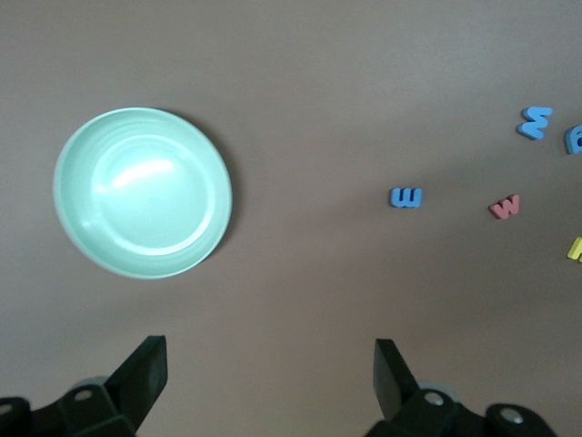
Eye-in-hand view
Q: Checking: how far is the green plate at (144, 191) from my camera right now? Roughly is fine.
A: 425 millimeters
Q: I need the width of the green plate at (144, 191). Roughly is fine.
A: 200 millimeters
